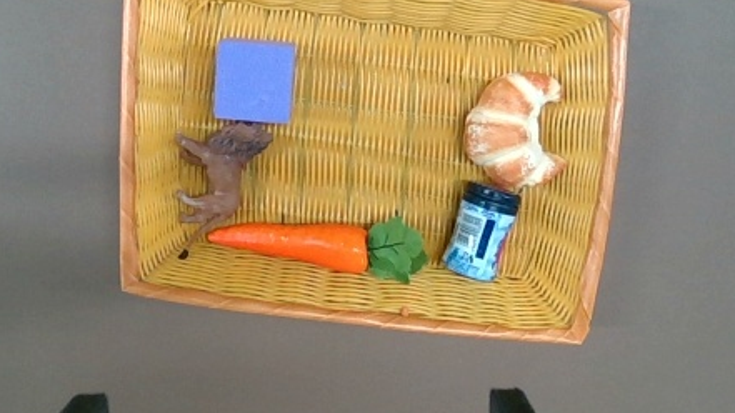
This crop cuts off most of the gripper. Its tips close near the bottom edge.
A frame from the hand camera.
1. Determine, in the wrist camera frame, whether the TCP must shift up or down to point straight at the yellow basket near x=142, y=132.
Head up to aim at the yellow basket near x=142, y=132.
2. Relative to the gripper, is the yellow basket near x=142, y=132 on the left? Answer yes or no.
Yes
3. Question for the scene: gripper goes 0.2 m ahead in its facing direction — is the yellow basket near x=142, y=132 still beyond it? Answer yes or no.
Yes
